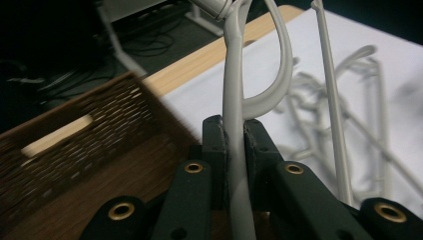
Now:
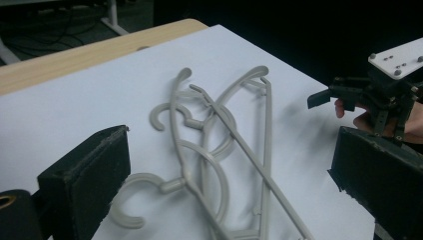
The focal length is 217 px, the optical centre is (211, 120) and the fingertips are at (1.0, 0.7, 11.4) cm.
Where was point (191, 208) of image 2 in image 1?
[318, 171]
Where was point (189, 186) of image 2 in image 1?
[315, 155]
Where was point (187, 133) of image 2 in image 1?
[303, 114]
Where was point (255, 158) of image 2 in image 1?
[371, 133]
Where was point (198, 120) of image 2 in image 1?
[310, 103]
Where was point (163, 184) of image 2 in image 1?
[295, 153]
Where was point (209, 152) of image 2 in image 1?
[325, 129]
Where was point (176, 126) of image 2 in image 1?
[294, 109]
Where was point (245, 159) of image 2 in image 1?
[359, 134]
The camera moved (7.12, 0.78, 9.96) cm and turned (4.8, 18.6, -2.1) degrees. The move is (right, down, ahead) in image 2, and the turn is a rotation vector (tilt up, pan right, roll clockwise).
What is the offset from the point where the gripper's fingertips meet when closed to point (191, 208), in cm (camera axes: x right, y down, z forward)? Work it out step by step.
In image 1: (318, 171)
Lens distortion: small
Corrected for the turn = (318, 171) rotated by (-4.8, -18.6, 2.1) degrees = (239, 187)
Parallax in x = 239 - 191 = 48 px
Pixels from centre = 239 - 211 = 28 px
Depth = (focal length * move right - pixels from centre * move ahead) / parallax = (217 * 7.12 - 28 * 9.96) / 48 = (1545.04 - 278.88) / 48 = 1266.16 / 48 = 26.4 cm
Right of the camera = (x - centre x) * depth / focal length = (191 - 211) * 26.4 / 217 = -2.4 cm
Down from the camera = (y - centre y) * depth / focal length = (208 - 120) * 26.4 / 217 = 10.7 cm
From the fingertips = (right, down, depth) - fingertips = (-2.4, 10.7, 26.4) - (1.0, 0.7, 11.4) = (-3.4, 10.0, 15.0) cm
Between the fingers? no
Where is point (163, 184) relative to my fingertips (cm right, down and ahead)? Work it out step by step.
In image 1: (295, 153)
Lens distortion: small
Corrected for the turn = (295, 153) rotated by (-4.8, -18.6, 2.1) degrees = (220, 171)
Parallax in x = 220 - 163 = 57 px
Pixels from centre = 220 - 211 = 9 px
Depth = (focal length * move right - pixels from centre * move ahead) / parallax = (217 * 7.12 - 9 * 9.96) / 57 = (1545.04 - 89.64) / 57 = 1455.4 / 57 = 25.5 cm
Right of the camera = (x - centre x) * depth / focal length = (163 - 211) * 25.5 / 217 = -5.6 cm
Down from the camera = (y - centre y) * depth / focal length = (184 - 120) * 25.5 / 217 = 7.5 cm
From the fingertips = (right, down, depth) - fingertips = (-5.6, 7.5, 25.5) - (1.0, 0.7, 11.4) = (-6.6, 6.8, 14.1) cm
Between the fingers? no
